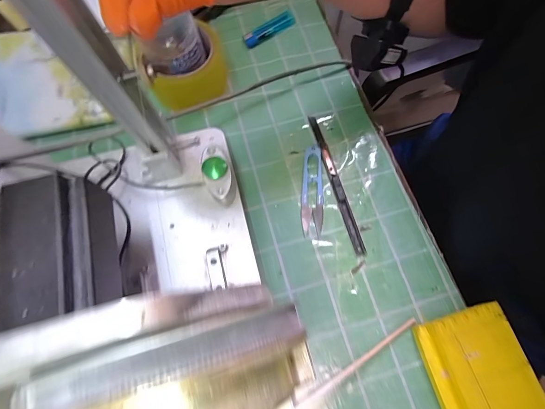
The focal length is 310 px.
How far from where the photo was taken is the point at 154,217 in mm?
320

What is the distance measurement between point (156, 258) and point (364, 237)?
0.209 meters

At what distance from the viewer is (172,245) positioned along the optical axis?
30.4cm

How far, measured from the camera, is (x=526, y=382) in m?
0.243

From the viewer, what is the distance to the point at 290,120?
1.219 feet

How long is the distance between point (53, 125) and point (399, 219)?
40.4cm

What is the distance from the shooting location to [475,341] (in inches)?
10.01

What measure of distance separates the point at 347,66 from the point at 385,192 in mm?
180

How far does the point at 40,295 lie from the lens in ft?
0.627

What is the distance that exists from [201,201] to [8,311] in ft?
0.543

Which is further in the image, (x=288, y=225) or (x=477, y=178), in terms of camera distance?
(x=477, y=178)

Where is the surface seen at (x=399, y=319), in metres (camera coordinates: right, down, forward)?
(0.124, 0.112, 0.287)

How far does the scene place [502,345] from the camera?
0.253m

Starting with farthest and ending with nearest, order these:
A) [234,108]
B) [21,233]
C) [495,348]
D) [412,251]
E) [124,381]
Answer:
[234,108] → [412,251] → [495,348] → [21,233] → [124,381]

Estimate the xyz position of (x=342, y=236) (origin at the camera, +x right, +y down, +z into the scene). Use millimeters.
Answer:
(75, 34, 321)

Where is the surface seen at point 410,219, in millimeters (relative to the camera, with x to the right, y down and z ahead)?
(151, 17, 322)

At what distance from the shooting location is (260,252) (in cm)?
31.9

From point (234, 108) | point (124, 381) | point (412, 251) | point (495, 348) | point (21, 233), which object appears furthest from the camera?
point (234, 108)

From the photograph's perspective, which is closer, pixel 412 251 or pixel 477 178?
pixel 412 251

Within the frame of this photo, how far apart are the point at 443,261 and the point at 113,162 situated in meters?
0.358

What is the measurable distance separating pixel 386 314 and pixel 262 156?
214mm

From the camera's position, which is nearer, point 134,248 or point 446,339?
point 446,339

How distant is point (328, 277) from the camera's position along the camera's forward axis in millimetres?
306
